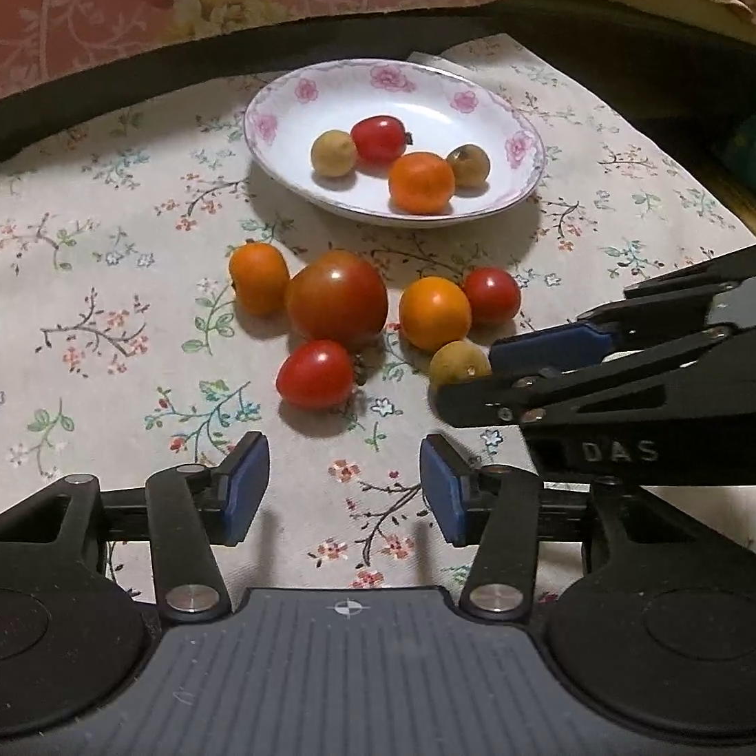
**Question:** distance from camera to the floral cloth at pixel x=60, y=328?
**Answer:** The depth of the floral cloth at pixel x=60, y=328 is 221 millimeters.

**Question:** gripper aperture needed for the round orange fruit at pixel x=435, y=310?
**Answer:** To fit around the round orange fruit at pixel x=435, y=310, the fingers should spread 32 millimeters.

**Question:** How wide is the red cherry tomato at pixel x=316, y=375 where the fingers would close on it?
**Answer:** A gripper closing on the red cherry tomato at pixel x=316, y=375 needs an opening of about 30 millimeters.

